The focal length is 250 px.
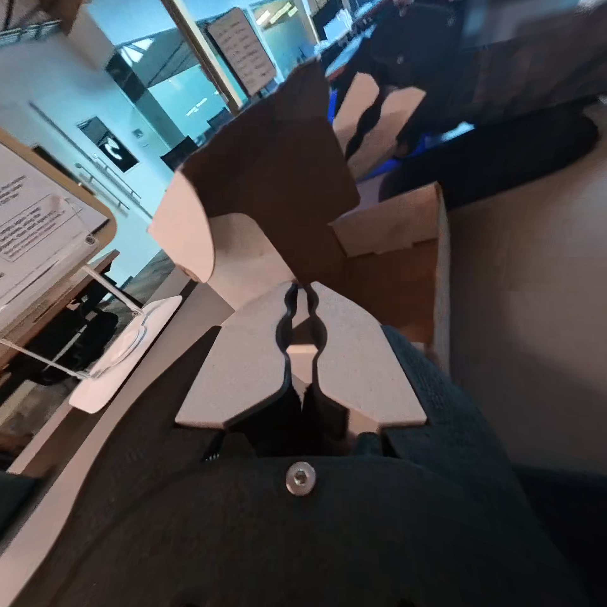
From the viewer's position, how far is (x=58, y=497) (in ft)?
0.95

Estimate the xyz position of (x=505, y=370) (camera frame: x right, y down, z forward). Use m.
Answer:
(0.116, 0.038, 0.146)

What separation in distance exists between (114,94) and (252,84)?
15.941ft

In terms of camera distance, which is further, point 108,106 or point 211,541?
point 108,106

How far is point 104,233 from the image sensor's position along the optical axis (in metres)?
0.43

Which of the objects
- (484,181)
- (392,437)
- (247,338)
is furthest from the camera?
(484,181)

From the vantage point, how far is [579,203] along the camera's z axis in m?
0.19

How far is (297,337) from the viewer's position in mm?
181

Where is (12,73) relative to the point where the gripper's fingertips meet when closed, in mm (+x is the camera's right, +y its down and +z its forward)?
(-3847, -3032, 3220)

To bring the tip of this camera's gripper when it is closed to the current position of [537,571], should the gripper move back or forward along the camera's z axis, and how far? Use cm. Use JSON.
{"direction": "back", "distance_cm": 10.2}

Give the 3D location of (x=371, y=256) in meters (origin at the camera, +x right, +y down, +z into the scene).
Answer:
(0.072, -0.050, 0.271)

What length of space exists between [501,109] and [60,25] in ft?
21.52

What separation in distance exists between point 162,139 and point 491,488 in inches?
257.28

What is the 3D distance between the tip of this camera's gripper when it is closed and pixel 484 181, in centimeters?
21.5

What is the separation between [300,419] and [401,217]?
19.5 cm

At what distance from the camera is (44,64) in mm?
3646

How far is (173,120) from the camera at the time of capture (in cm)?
464.8

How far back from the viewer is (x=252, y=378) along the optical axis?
0.246 feet

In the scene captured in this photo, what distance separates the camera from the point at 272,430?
0.07 m

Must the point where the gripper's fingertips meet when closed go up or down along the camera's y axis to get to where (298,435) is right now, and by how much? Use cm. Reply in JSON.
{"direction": "down", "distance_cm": 10.6}

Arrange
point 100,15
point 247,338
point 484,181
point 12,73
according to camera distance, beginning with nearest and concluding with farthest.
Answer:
point 247,338, point 484,181, point 12,73, point 100,15

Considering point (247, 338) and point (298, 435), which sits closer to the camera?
point (247, 338)

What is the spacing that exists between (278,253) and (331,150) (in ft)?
0.29

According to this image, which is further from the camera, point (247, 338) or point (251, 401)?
point (247, 338)

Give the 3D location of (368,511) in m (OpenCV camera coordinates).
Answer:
(0.012, 0.037, 0.045)

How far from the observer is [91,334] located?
1.62 meters
